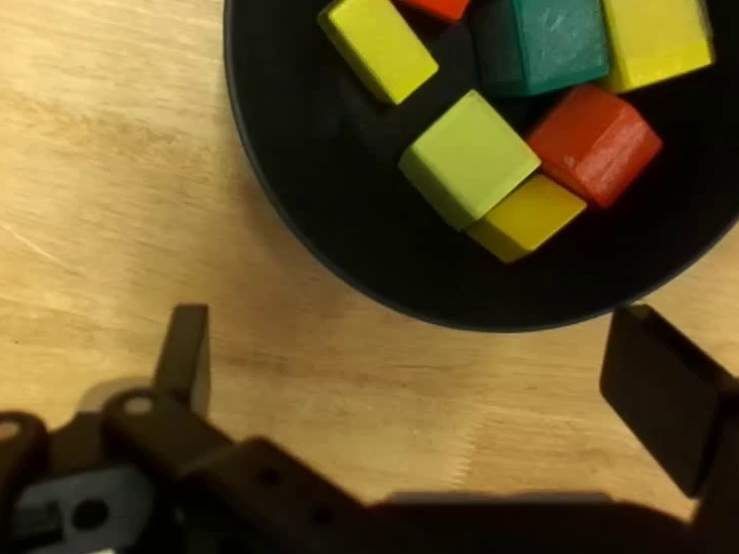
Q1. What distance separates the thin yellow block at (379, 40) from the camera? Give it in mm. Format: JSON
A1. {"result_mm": 235}

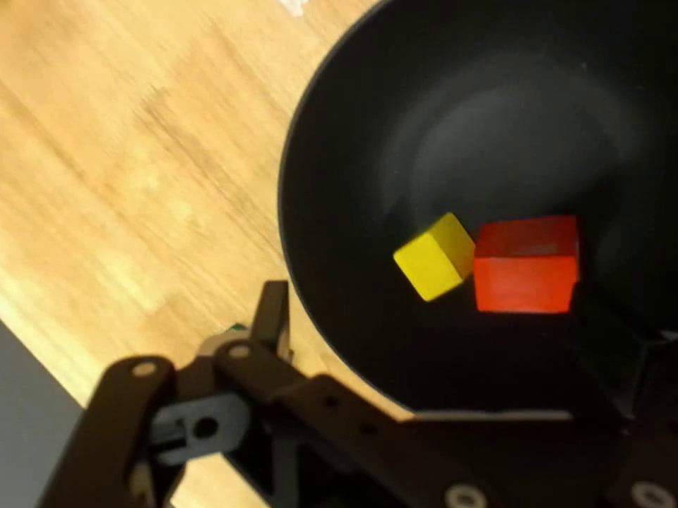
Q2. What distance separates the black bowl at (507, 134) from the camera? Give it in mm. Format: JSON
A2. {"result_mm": 225}

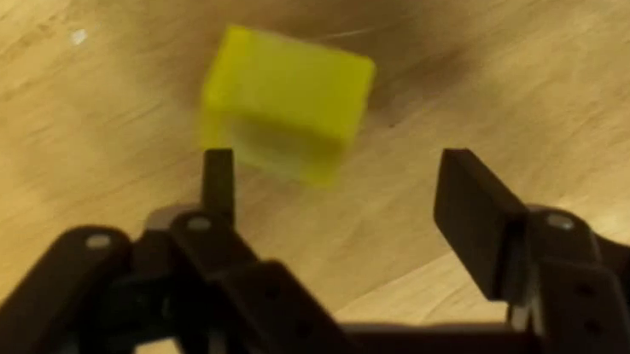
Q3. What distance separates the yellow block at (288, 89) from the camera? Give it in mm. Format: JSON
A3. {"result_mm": 166}

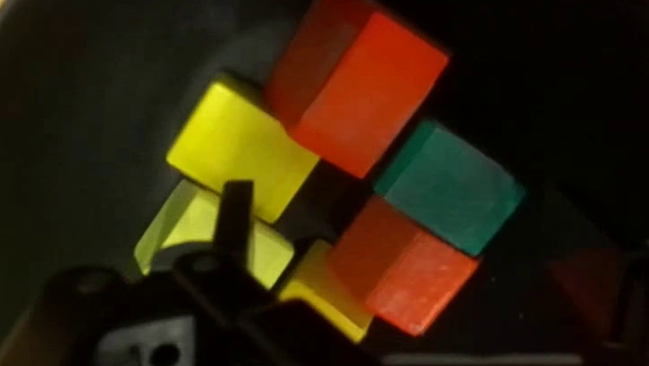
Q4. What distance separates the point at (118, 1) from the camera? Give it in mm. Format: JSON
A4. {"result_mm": 154}

